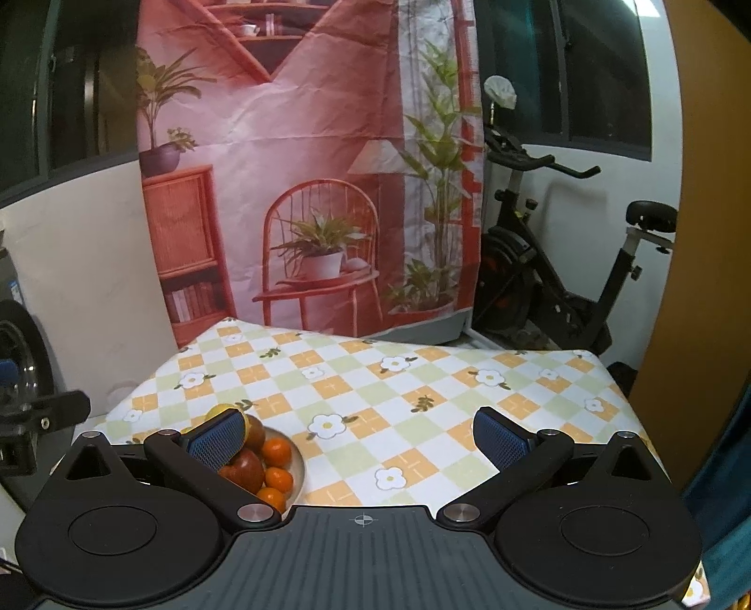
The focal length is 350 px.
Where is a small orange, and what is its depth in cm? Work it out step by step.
Location: (277, 452)
Endpoints: (261, 450), (291, 454)
Apparent size = sqrt((291 - 261)^2 + (454 - 450)^2) = 30 px
Physical size: about 3.8 cm
Distance from the camera = focal length * physical size / apparent size = 350 * 3.8 / 30 = 44.3 cm
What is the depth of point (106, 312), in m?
1.094
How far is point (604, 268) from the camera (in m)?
1.211
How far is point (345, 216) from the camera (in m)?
1.108
